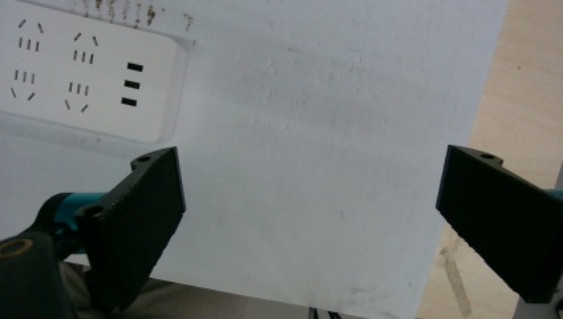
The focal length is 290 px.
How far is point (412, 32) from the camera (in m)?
0.26
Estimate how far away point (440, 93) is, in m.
0.27
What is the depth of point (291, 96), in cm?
26.2
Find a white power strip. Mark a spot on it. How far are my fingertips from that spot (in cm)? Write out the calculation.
Where the fingertips would meet: at (303, 176), depth ~ 11.2 cm
White power strip: at (92, 72), depth ~ 22.6 cm
Forward = object depth - fingertip depth = 22.6 - 11.2 = 11.4 cm
Right of the fingertips ~ -15.8 cm
Down from the fingertips ~ -7.5 cm
Distance = sqrt(forward**2 + right**2 + down**2) = sqrt(11.4**2 + (-15.8)**2 + (-7.5)**2) = 20.9 cm
